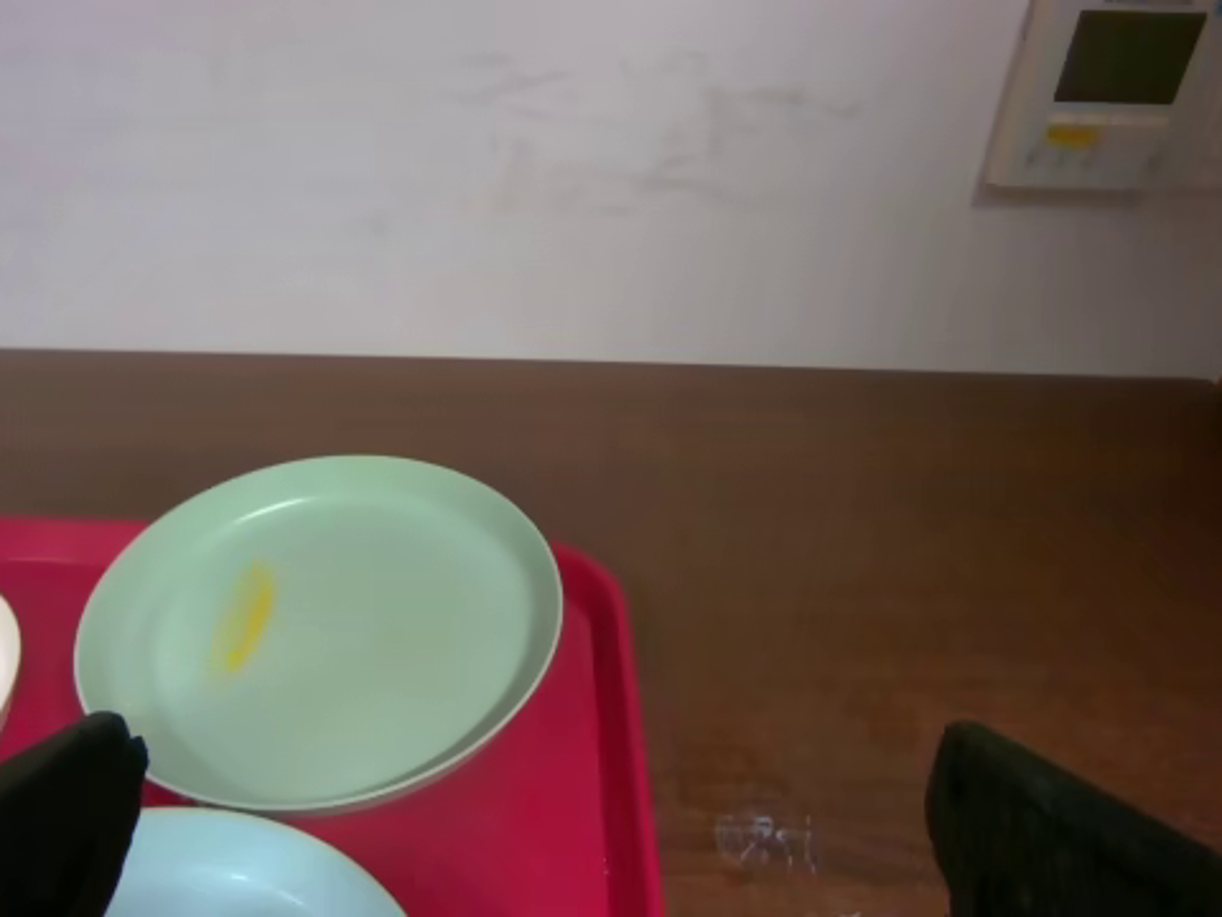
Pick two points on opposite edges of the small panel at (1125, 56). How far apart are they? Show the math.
Physical span ≈ 7.8 cm
Edges: (1067, 54), (1189, 59)
Apparent span = √((1189 − 1067)² + (59 − 54)²) = 122 px
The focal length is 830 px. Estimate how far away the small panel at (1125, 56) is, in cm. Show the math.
Distance = focal length × physical span / apparent span = 830 × 7.8 / 122 = 53.1 cm
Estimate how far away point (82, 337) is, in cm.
61.3
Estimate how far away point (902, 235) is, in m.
0.585
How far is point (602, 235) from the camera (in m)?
0.582
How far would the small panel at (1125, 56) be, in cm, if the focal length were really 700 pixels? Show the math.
Distance = focal length × physical span / apparent span = 700 × 7.8 / 122 = 44.8 cm
